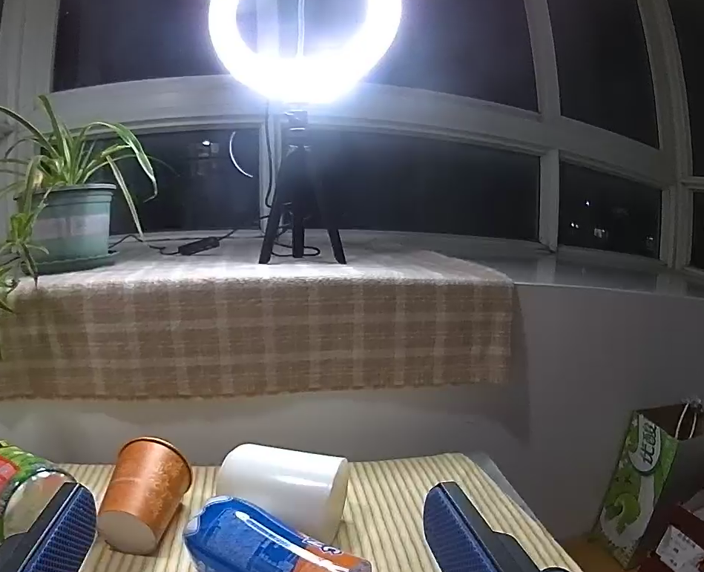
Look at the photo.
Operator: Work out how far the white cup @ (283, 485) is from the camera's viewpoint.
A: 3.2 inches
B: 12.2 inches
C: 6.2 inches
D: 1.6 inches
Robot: B
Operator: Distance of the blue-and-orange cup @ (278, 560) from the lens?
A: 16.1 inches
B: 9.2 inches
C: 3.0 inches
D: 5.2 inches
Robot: B
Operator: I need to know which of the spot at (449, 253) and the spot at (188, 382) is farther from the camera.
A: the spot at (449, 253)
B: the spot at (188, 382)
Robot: A
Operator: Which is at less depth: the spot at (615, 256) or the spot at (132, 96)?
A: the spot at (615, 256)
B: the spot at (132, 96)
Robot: B
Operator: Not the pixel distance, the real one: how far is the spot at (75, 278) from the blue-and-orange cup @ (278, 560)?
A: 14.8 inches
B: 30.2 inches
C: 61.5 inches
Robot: A
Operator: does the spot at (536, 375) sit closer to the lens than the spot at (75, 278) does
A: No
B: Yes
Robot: A
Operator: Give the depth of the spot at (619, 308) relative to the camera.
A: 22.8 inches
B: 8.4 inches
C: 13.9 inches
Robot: A
